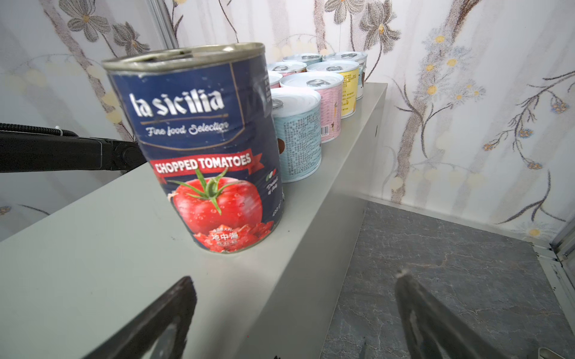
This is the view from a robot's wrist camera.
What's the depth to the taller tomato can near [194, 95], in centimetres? 8.1 centimetres
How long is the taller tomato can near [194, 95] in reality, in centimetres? 10.9 centimetres
